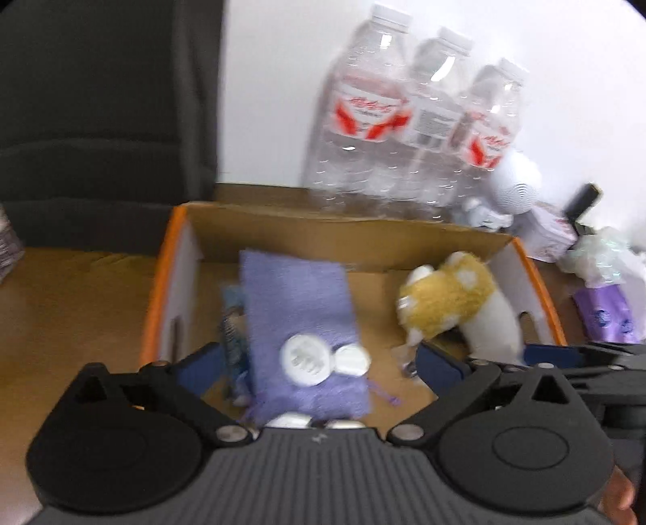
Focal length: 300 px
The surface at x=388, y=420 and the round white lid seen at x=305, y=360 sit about 0.085 meters from each other.
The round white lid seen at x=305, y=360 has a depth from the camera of 0.217 meters.
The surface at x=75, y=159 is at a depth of 0.163 meters.
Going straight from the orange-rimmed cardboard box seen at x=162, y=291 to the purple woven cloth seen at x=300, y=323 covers 0.110 meters.
